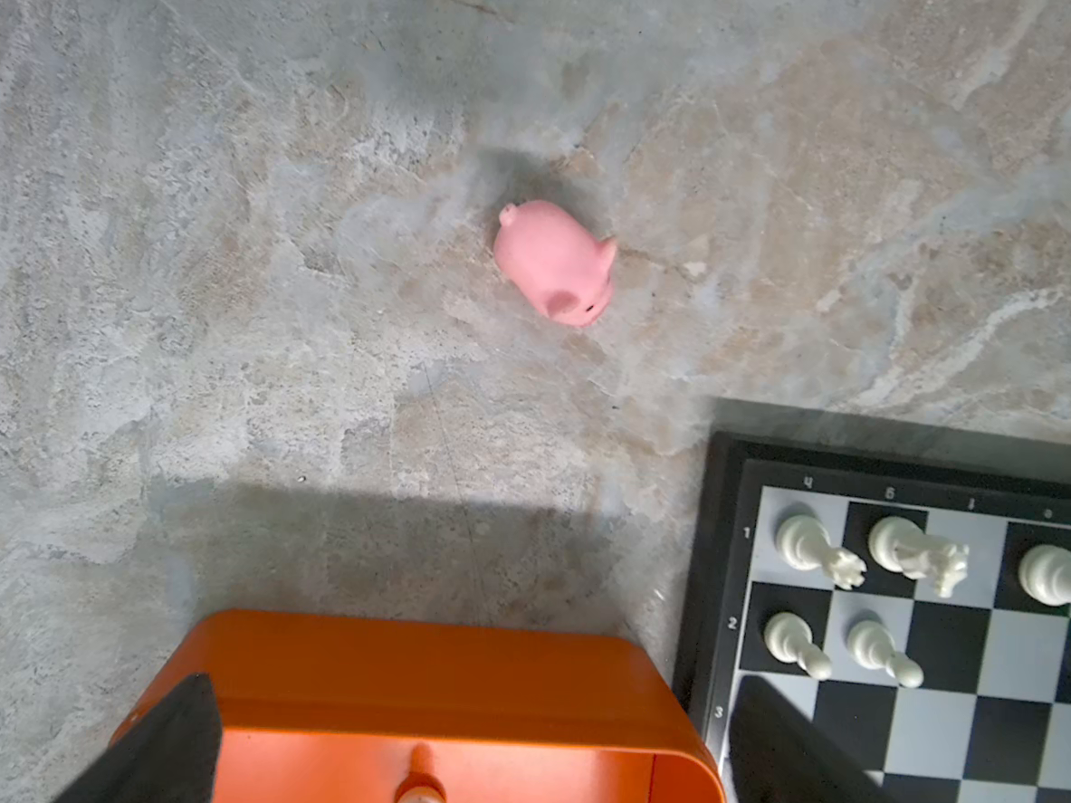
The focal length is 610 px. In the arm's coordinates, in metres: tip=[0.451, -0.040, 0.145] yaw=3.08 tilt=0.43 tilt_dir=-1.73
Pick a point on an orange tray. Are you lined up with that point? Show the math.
Orange tray: at (553, 740)
Spot straight below the gripper: (449, 484)
Offset right in the image ≈ 0.028 m
Offset up in the image ≈ -0.055 m
Image right, in the arm's axes = (cos(yaw), sin(yaw)) = (cos(3.08), sin(3.08)) = (-0.998, 0.062)
Image up, in the arm's axes = (-sin(yaw), cos(yaw)) = (-0.062, -0.998)
Move = offset right × image right + offset up × image up = 0.028 × (-0.998, 0.062) + (-0.055) × (-0.062, -0.998) = (-0.025, 0.057) m
Goal = tip + move = (0.451, -0.040) + (-0.025, 0.057) = (0.426, 0.017) m
Distance to move = √((-0.025)² + 0.057²) = 0.062 m
Lined up (within 0.02 m)? 0.062 ≥ 0.02, so no
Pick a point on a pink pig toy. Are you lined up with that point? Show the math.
Pink pig toy: at (553, 261)
Spot straight below the gripper: (449, 484)
Offset right in the image ≈ 0.033 m
Offset up in the image ≈ 0.075 m
Image right, in the arm's axes = (cos(yaw), sin(yaw)) = (cos(3.08), sin(3.08)) = (-0.998, 0.062)
Image up, in the arm's axes = (-sin(yaw), cos(yaw)) = (-0.062, -0.998)
Move = offset right × image right + offset up × image up = 0.033 × (-0.998, 0.062) + 0.075 × (-0.062, -0.998) = (-0.038, -0.073) m
Goal = tip + move = (0.451, -0.040) + (-0.038, -0.073) = (0.413, -0.113) m
Distance to move = √((-0.038)² + (-0.073)²) = 0.082 m
Lined up (within 0.02 m)? 0.082 ≥ 0.02, so no
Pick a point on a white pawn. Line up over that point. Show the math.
White pawn: at (874, 649)
Spot straight below the gripper: (449, 484)
Offset right in the image ≈ 0.150 m
Offset up in the image ≈ -0.052 m
Image right, in the arm's axes = (cos(yaw), sin(yaw)) = (cos(3.08), sin(3.08)) = (-0.998, 0.062)
Image up, in the arm's axes = (-sin(yaw), cos(yaw)) = (-0.062, -0.998)
Move = offset right × image right + offset up × image up = 0.150 × (-0.998, 0.062) + (-0.052) × (-0.062, -0.998) = (-0.146, 0.061) m
Goal = tip + move = (0.451, -0.040) + (-0.146, 0.061) = (0.305, 0.021) m
Distance to move = √((-0.146)² + 0.061²) = 0.158 m
Already lined up (within 0.02 m)? 0.158 ≥ 0.02, so no
